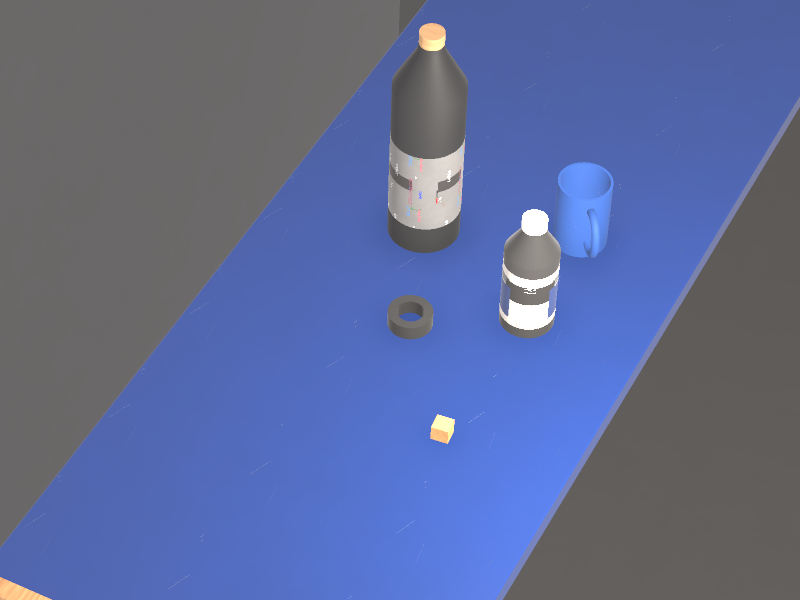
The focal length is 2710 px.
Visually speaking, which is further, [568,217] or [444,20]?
[444,20]

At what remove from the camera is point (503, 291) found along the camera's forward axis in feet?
10.305

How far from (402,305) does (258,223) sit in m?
0.229

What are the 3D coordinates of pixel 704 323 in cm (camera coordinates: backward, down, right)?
(-448.6, 3.9, 50.4)

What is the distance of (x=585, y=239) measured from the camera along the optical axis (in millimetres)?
3241

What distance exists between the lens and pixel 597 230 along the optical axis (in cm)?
319.0

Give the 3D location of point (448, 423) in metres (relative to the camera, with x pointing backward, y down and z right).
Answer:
(-3.046, 0.139, 0.054)

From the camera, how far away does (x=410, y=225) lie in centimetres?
323.1

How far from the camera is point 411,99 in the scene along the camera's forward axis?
309.4cm

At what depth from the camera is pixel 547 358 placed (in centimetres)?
314.7

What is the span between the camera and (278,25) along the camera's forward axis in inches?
155.23

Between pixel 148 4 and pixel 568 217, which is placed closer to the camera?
pixel 568 217

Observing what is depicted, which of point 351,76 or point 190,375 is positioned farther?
point 351,76

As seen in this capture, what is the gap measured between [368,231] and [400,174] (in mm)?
125

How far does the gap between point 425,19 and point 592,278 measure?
50.8 centimetres

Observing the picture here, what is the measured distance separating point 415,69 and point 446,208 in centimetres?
20.6

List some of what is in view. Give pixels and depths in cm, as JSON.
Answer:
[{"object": "mug", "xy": [583, 209], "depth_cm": 320.4}, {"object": "cube", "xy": [442, 429], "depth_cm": 304.0}]

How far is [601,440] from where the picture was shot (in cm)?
430.4
